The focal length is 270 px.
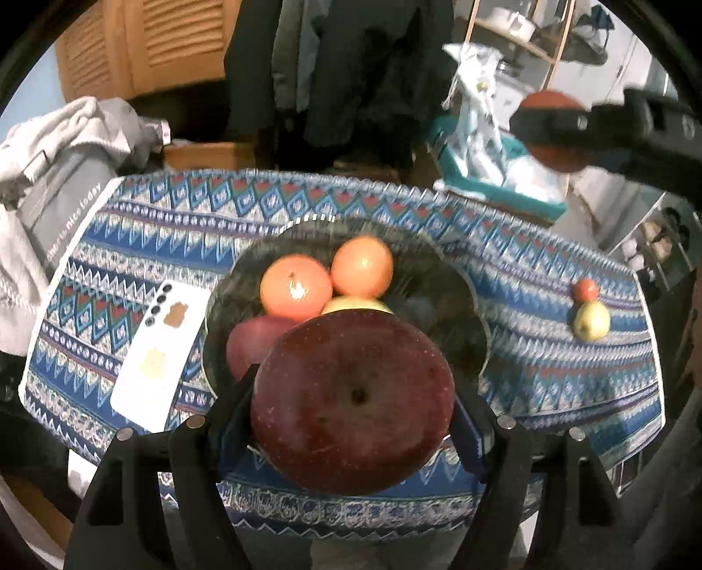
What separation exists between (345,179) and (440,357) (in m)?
0.312

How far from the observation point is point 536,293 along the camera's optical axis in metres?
0.316

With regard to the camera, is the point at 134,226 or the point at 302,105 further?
the point at 302,105

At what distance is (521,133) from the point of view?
84mm

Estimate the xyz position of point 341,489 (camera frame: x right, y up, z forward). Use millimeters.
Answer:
(-3, -62, 70)

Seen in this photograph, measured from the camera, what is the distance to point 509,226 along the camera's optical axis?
348 millimetres

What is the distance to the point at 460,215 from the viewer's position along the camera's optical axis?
0.320m

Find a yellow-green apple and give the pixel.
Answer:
(592,322)

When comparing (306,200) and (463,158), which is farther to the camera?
(463,158)

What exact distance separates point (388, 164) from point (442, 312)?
0.644 metres

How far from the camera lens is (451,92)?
1.239ft

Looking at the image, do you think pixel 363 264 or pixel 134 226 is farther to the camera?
pixel 134 226

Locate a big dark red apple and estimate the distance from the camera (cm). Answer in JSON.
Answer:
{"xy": [353, 397], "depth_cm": 7.6}

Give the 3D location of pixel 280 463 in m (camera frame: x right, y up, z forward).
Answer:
(-0.022, -0.054, 0.072)

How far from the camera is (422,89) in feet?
1.389

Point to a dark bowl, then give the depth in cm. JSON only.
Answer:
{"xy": [456, 280], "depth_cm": 24.2}

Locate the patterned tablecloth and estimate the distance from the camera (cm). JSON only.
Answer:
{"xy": [175, 210], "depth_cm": 29.6}

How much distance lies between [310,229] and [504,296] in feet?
0.783

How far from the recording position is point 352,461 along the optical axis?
6.8 cm

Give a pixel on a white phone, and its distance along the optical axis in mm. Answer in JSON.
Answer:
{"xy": [160, 355], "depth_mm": 211}

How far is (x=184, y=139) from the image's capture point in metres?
0.640

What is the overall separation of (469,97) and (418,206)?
12.16 inches
